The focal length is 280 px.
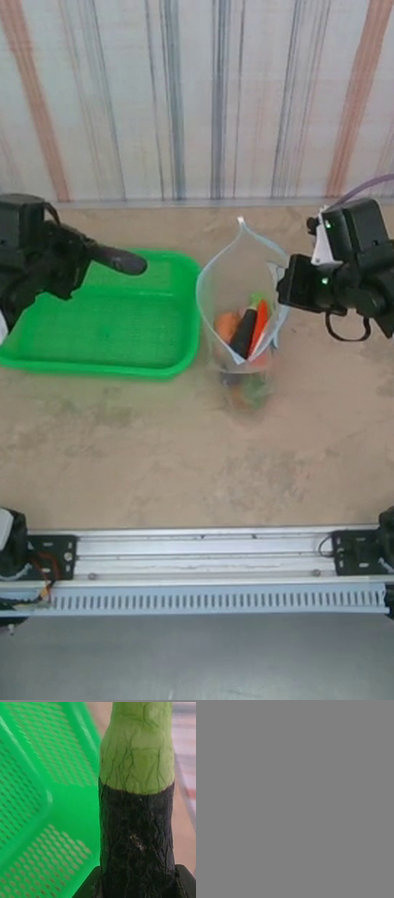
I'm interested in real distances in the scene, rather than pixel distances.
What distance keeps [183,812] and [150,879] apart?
2.084 feet

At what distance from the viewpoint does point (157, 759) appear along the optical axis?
7.7 centimetres

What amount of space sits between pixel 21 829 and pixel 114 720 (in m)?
0.291

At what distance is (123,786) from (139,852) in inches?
0.75

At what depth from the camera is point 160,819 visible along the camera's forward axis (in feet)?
0.260

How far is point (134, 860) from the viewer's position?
0.079 m

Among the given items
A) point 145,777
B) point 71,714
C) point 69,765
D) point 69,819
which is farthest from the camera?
point 69,819

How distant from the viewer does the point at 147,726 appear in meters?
0.077

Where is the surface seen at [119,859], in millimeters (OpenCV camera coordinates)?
(6, 17, 81)

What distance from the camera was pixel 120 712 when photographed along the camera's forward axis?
8.0 cm

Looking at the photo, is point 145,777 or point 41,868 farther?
point 41,868

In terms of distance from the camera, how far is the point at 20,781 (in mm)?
334

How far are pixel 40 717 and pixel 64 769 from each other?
68 millimetres

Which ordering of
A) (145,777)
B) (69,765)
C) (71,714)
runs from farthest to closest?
(69,765) → (71,714) → (145,777)

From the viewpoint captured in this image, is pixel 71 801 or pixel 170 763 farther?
pixel 71 801

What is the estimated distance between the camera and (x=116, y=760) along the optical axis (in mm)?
79

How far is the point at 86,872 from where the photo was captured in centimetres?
30.9

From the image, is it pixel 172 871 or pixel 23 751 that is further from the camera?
pixel 23 751

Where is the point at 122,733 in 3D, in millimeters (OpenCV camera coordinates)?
(7, -19, 78)

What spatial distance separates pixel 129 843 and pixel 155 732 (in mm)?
33

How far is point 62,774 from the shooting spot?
328 millimetres

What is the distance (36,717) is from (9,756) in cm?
6.3

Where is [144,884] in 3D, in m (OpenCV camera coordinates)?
(0.013, 0.024, 0.079)
